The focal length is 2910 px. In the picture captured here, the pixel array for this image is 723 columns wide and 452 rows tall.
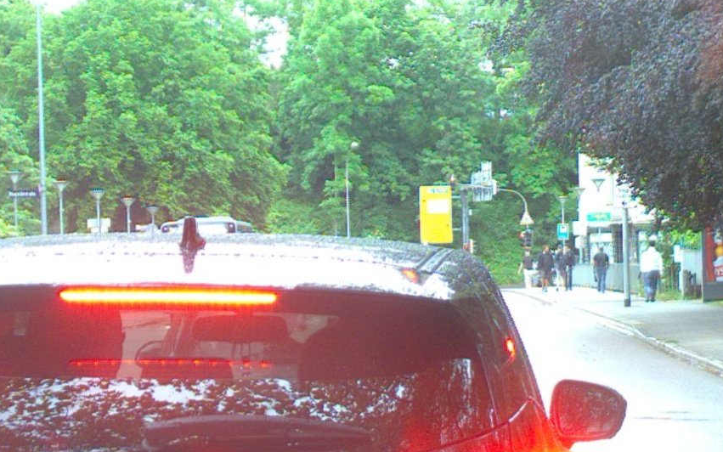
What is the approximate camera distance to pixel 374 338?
5.18 metres

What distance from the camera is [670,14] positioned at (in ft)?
192

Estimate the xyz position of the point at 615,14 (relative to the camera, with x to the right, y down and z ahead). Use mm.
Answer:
(5067, -4195, 58056)

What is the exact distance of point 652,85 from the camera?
55923 millimetres

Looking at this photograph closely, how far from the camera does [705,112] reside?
2141 inches

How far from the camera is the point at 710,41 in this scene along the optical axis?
54380mm

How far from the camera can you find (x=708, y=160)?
59.8m

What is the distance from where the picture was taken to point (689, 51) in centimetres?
5629

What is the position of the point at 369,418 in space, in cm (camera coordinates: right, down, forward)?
(1, 34, 512)

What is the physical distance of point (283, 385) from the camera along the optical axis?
5105 millimetres

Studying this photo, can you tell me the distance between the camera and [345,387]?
17.3ft

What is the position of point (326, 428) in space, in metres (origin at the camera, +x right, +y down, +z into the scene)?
(-0.06, 0.36, 5.13)
